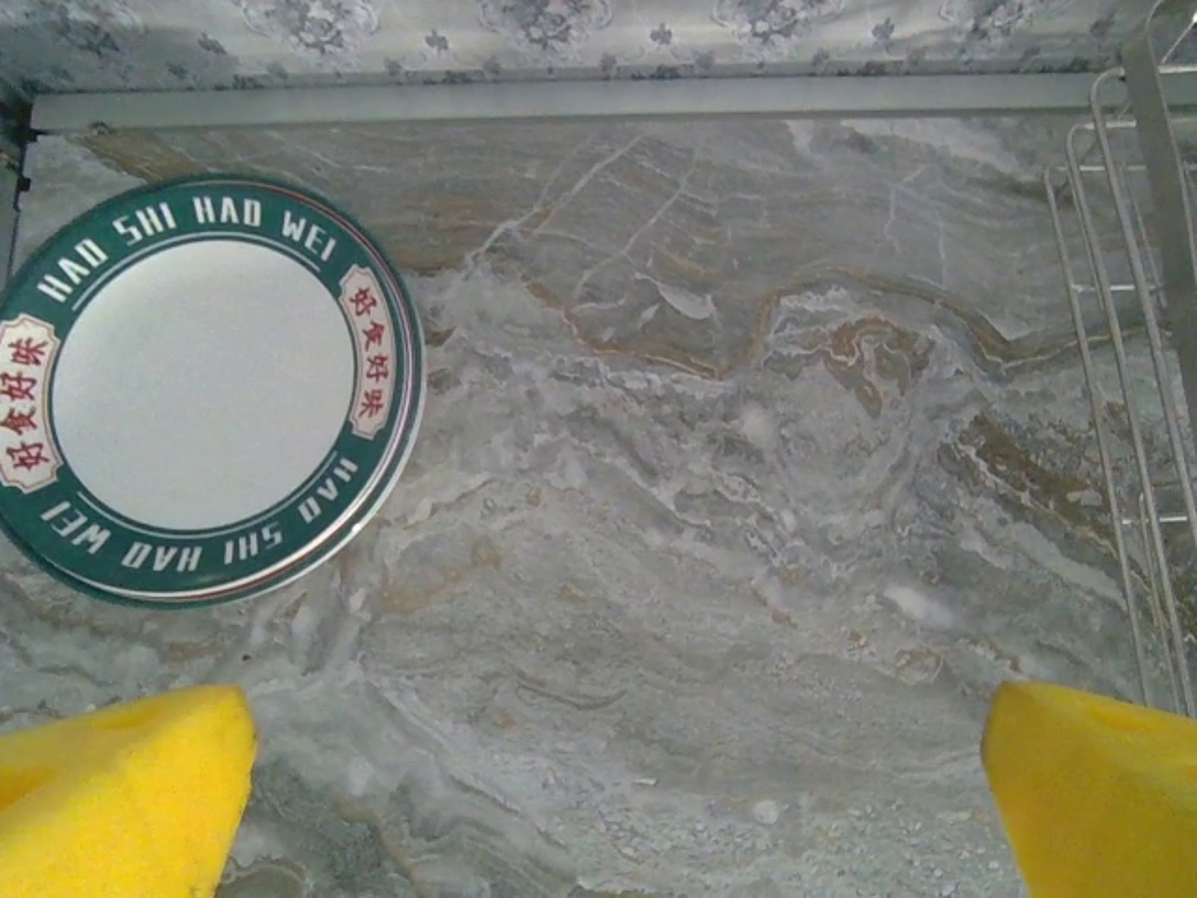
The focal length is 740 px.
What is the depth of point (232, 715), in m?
0.090
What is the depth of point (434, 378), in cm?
35.4
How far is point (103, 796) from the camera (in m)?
0.068
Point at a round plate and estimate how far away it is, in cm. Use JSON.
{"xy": [214, 347], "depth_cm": 32.6}
